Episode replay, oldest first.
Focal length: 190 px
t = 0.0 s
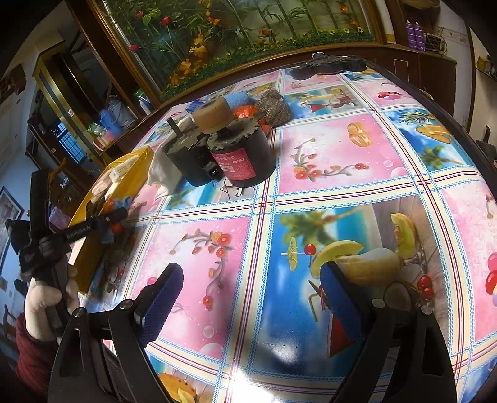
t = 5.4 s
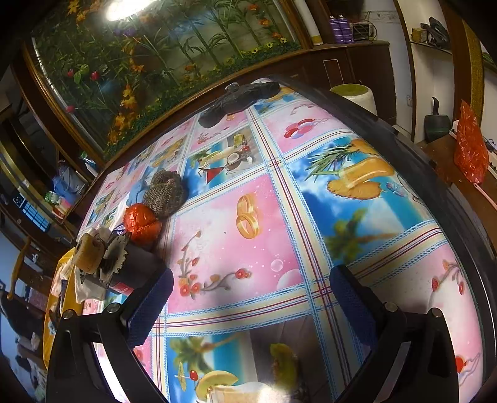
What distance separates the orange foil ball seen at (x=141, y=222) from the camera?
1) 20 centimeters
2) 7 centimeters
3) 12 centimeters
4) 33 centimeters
1
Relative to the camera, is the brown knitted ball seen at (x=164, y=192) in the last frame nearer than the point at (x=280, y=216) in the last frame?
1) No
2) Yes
1
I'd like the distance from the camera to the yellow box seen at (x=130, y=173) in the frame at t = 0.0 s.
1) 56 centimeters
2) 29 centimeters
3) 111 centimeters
2
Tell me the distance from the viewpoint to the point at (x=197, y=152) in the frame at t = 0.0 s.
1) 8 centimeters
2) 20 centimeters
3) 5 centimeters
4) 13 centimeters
2
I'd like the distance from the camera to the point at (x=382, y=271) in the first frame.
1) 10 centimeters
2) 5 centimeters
1
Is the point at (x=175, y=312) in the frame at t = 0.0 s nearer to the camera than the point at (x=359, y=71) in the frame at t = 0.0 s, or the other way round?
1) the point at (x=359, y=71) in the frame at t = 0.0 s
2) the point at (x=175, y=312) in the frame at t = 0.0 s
2
